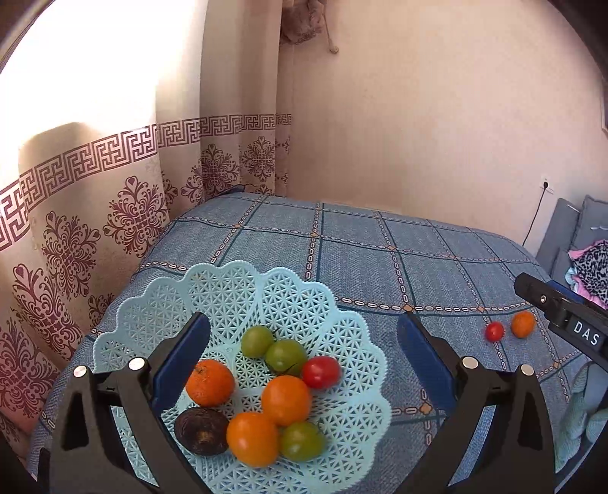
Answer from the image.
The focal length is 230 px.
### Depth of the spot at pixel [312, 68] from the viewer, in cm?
approximately 80.1 cm

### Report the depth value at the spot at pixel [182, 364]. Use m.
approximately 0.076 m

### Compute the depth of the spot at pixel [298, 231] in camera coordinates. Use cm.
approximately 37.2 cm

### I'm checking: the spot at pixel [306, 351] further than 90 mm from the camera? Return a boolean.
true

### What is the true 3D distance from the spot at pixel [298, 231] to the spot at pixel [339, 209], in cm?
approximately 15.2 cm

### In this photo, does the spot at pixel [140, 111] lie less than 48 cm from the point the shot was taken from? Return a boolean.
true

